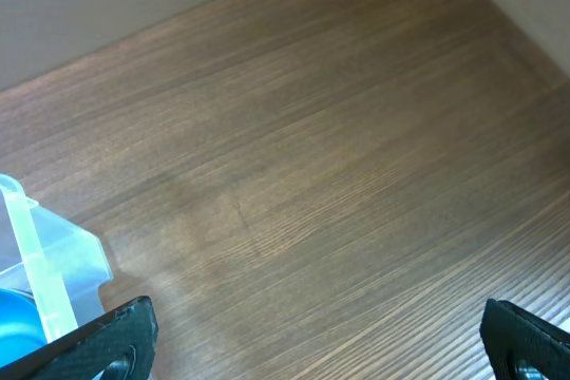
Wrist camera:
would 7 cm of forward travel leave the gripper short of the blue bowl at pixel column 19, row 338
Yes

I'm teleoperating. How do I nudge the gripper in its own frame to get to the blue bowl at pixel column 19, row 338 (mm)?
Left 295 mm / down 194 mm / forward 162 mm

